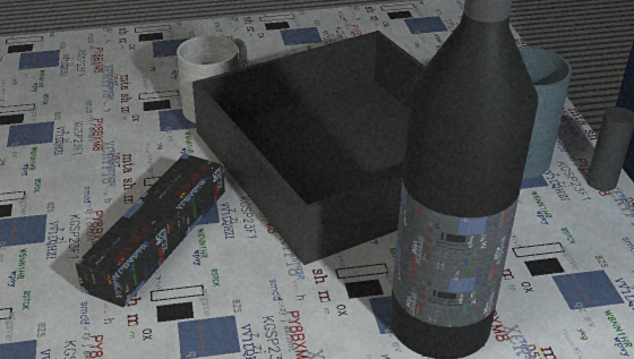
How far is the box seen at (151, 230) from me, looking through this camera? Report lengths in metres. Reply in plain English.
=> From where the picture was taken, the box seen at (151, 230) is about 0.794 m away.
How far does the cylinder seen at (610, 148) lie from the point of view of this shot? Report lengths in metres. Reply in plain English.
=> The camera sees the cylinder seen at (610, 148) at a depth of 0.877 m.
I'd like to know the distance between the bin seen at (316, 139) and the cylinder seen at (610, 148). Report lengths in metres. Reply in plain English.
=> distance from the bin seen at (316, 139) to the cylinder seen at (610, 148) is roughly 0.308 m
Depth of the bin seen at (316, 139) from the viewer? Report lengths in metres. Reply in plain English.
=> Along the camera's viewing axis, the bin seen at (316, 139) is 0.972 m out.
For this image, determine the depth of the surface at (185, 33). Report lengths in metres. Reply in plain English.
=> Along the camera's viewing axis, the surface at (185, 33) is 1.174 m out.
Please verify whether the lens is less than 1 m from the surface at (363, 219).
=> Yes.
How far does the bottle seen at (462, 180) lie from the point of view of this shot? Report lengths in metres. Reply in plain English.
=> Measured from the camera, the bottle seen at (462, 180) is 0.610 m away.
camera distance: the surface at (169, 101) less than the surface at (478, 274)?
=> No.
